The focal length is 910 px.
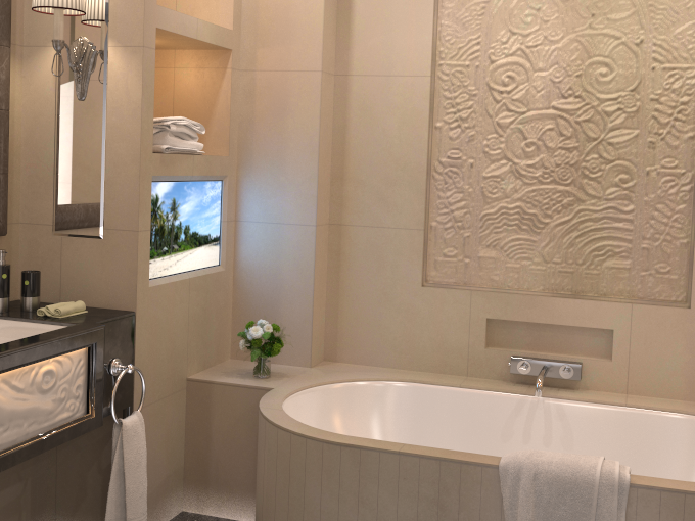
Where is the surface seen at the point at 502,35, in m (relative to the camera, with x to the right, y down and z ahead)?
(0.63, -0.92, 3.63)

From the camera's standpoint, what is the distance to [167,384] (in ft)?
11.4

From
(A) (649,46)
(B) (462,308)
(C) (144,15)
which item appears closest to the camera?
(C) (144,15)

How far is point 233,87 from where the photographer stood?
3.79 metres

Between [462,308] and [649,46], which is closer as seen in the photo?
[649,46]

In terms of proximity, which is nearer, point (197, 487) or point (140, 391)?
point (140, 391)

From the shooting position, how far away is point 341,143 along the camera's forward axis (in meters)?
3.87

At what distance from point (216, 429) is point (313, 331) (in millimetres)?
574

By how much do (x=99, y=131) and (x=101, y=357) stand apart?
0.81 metres

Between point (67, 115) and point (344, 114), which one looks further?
point (344, 114)

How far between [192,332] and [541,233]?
1.45 metres

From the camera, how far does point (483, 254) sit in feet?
12.3

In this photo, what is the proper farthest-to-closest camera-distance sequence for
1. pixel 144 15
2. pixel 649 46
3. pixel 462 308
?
pixel 462 308
pixel 649 46
pixel 144 15

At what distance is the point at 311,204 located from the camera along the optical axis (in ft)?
12.4

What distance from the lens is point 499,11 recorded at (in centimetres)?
363

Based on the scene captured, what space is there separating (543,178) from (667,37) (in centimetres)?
72

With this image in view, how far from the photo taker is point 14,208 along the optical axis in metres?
3.31

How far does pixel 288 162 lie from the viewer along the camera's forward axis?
12.4 feet

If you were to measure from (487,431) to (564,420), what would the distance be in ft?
0.99

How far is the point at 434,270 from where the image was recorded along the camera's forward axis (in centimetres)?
381

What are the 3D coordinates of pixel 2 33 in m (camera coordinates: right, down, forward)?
(-1.18, -0.78, 3.11)

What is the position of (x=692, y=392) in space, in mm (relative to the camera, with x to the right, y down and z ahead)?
(1334, 511, 3499)

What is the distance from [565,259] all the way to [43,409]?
2041 mm
